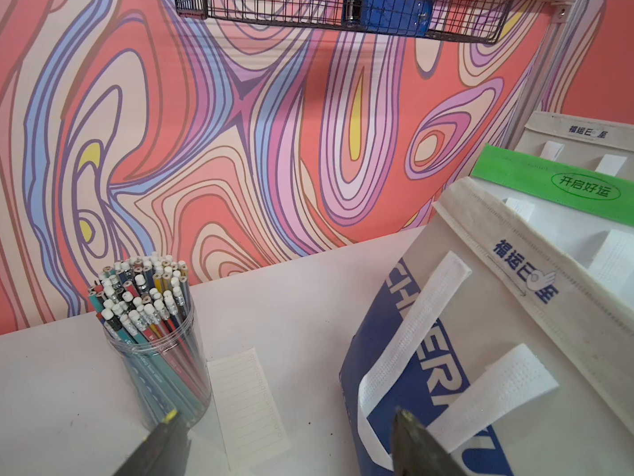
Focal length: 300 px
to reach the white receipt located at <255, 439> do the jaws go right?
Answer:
Nope
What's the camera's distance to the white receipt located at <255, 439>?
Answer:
346 millimeters
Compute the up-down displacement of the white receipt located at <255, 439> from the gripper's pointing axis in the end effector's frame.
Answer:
Down: 244 millimeters
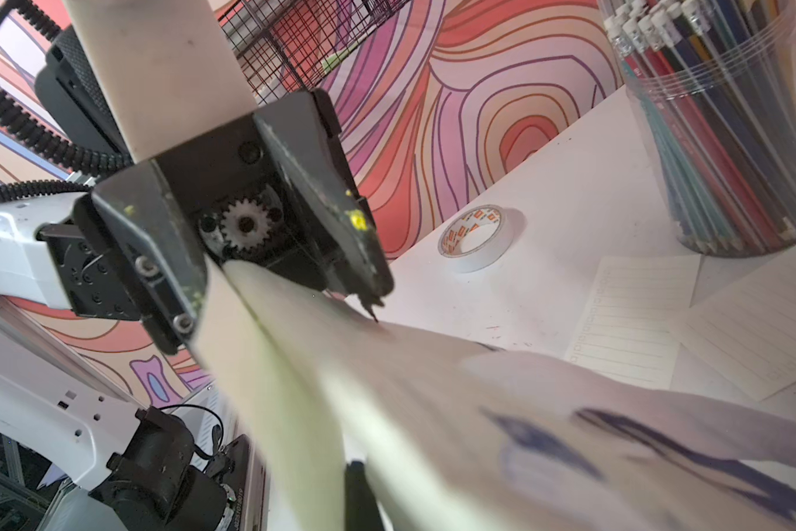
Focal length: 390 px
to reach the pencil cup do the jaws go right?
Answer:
Yep
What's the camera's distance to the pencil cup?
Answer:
244 millimeters
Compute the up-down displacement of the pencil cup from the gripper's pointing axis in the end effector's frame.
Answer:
Up: 55 millimeters
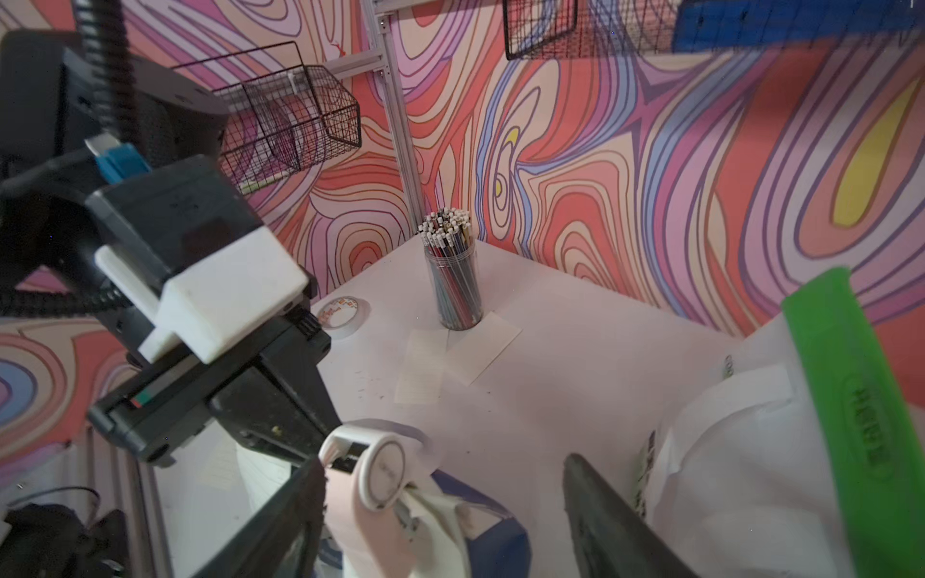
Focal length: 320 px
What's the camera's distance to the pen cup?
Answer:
502 millimeters
